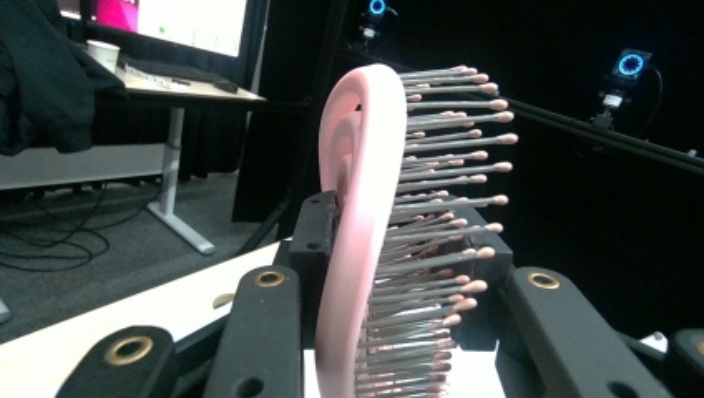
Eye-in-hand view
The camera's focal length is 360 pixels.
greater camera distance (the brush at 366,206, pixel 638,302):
pixel 638,302
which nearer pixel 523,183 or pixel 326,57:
pixel 523,183
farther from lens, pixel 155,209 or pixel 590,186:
pixel 155,209
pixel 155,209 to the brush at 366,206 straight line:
198 centimetres
